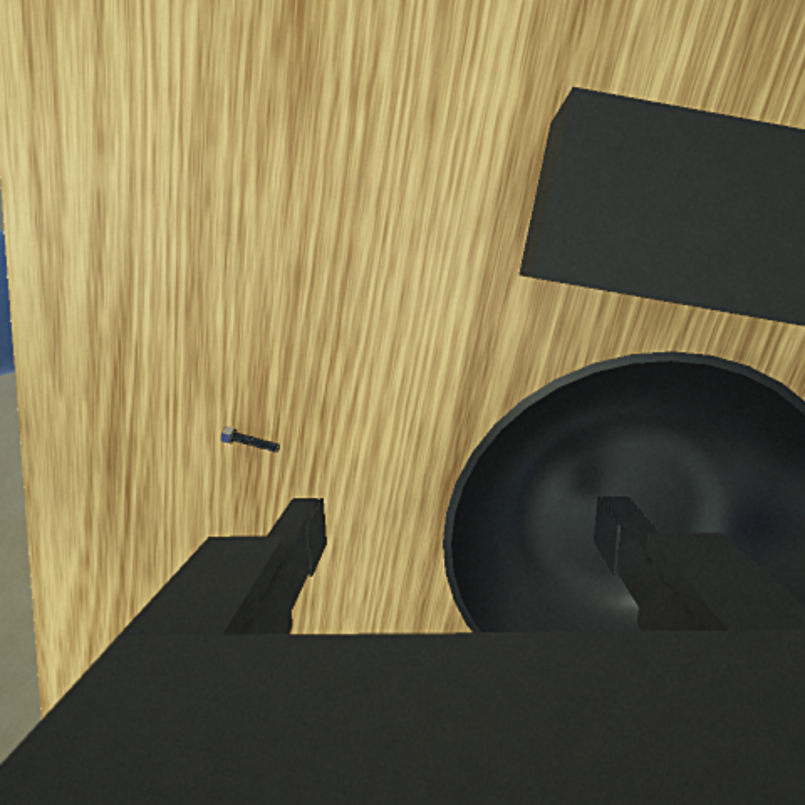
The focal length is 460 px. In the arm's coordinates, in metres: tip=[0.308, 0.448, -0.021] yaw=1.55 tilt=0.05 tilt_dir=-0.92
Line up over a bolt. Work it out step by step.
Bolt: pixel (235, 436)
Where the gripper would land: (460, 515)
Error right in the picture ≈ -0.089 m
Error up in the picture ≈ 0.024 m
Picture right, in the arm's axes = (cos(yaw), sin(yaw)) = (cos(1.55), sin(1.55)) = (0.021, 1.000)
Picture up, in the arm's axes = (-sin(yaw), cos(yaw)) = (-1.000, 0.021)
Move = error right × picture right + error up × picture up = -0.089 × (0.021, 1.000) + 0.024 × (-1.000, 0.021) = (-0.026, -0.088) m
New position = tip + move = (0.308, 0.448) + (-0.026, -0.088) = (0.282, 0.360) m
Distance to move = √((-0.026)² + (-0.088)²) = 0.092 m
Lined up before the move (within 0.02 m)? 0.092 ≥ 0.02, so no
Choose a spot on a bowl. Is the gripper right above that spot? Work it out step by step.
Bowl: pixel (659, 455)
Where the gripper would land: (460, 515)
Error right in the picture ≈ 0.077 m
Error up in the picture ≈ 0.019 m
Picture right, in the arm's axes = (cos(yaw), sin(yaw)) = (cos(1.55), sin(1.55)) = (0.021, 1.000)
Picture up, in the arm's axes = (-sin(yaw), cos(yaw)) = (-1.000, 0.021)
Move = error right × picture right + error up × picture up = 0.077 × (0.021, 1.000) + 0.019 × (-1.000, 0.021) = (-0.017, 0.077) m
New position = tip + move = (0.308, 0.448) + (-0.017, 0.077) = (0.291, 0.525) m
Distance to move = √((-0.017)² + 0.077²) = 0.079 m
Lined up (within 0.02 m)? 0.079 ≥ 0.02, so no
